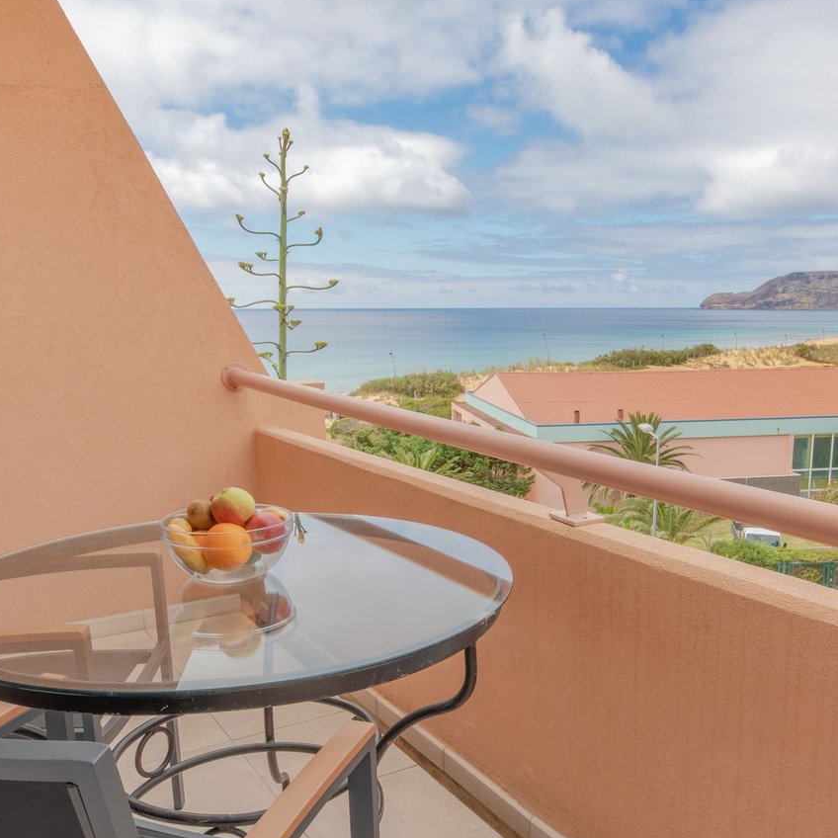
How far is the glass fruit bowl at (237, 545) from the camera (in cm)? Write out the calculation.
Opposite edges: (164, 543), (294, 527)
True span ~ 23.6 cm
Apparent span = sqrt((294 - 164)**2 + (543 - 527)**2) = 131 px
Focal length ~ 880 px
Depth = focal length * true span / apparent span = 880 * 23.6 / 131 = 158.5 cm
